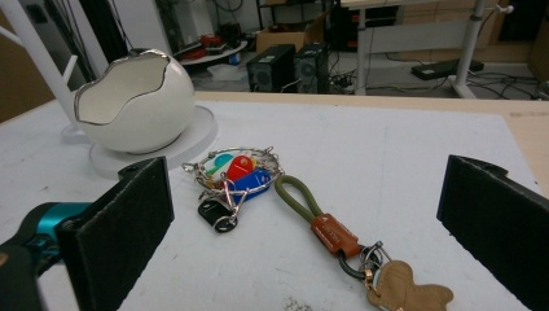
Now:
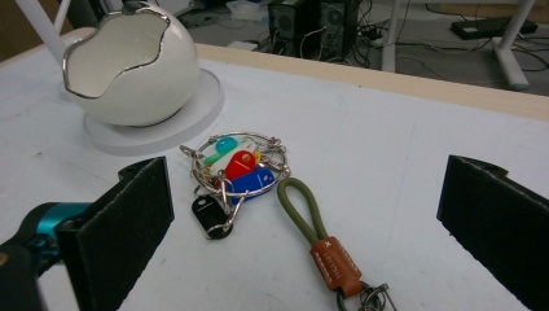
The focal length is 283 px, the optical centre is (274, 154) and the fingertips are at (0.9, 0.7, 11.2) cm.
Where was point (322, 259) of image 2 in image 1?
[321, 231]
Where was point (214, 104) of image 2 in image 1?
[209, 130]
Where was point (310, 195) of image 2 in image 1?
[304, 187]
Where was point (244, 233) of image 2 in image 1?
[248, 225]
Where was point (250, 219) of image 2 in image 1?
[253, 213]
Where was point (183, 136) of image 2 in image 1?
[184, 157]
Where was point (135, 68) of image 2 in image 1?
[142, 94]
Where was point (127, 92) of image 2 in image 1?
[134, 118]
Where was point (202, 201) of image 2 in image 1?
[207, 205]
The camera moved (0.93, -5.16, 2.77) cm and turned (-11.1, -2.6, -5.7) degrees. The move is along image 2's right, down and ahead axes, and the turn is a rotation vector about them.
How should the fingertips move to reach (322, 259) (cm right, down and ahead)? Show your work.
Same point in image 1: (321, 231)
Lens distortion: small
Without the rotation = (321, 231) rotated by (11.1, 2.6, 5.7) degrees = (327, 180)
Parallax in y = 180 - 259 = -79 px
Pixels from centre = 180 - 154 = 26 px
Depth = (focal length × move down - pixels from centre × move ahead) / parallax = (283 × (-5.16) - 26 × 2.77) / (-79) = (-1460.28 - 72.02) / (-79) = -1532.3 / (-79) = 19.4 cm
Right of the camera = (x - centre x) × depth / focal length = (322 - 274) × 19.4 / 283 = 3.3 cm
Down from the camera = (y - centre y) × depth / focal length = (259 - 154) × 19.4 / 283 = 7.2 cm
Offset = (right, down, depth) - fingertips = (3.3, 7.2, 19.4) - (0.9, 0.7, 11.2) = (2.4, 6.5, 8.2) cm
Would the fingertips close on that exact spot? no
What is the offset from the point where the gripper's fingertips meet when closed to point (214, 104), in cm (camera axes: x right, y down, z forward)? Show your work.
Same point in image 1: (209, 130)
Lens distortion: small
Without the rotation = (209, 130) rotated by (11.1, 2.6, 5.7) degrees = (226, 68)
Parallax in y = 68 - 104 = -36 px
Pixels from centre = 68 - 154 = -86 px
Depth = (focal length × move down - pixels from centre × move ahead) / parallax = (283 × (-5.16) - (-86) × 2.77) / (-36) = (-1460.28 - (-238.22)) / (-36) = -1222.06 / (-36) = 33.9 cm
Right of the camera = (x - centre x) × depth / focal length = (214 - 274) × 33.9 / 283 = -7.2 cm
Down from the camera = (y - centre y) × depth / focal length = (104 - 154) × 33.9 / 283 = -6.0 cm
Offset = (right, down, depth) - fingertips = (-7.2, -6.0, 33.9) - (0.9, 0.7, 11.2) = (-8.1, -6.7, 22.7) cm
Would the fingertips close on that exact spot? no
